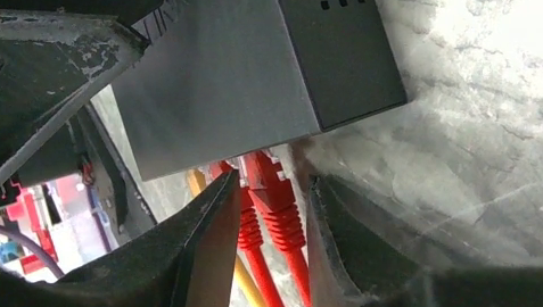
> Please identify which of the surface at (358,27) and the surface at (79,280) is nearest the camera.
The surface at (79,280).
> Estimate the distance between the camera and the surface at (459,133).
101 mm.
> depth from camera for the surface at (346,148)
135 mm.
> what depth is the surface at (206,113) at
145 mm.
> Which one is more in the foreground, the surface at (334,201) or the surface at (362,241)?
The surface at (362,241).
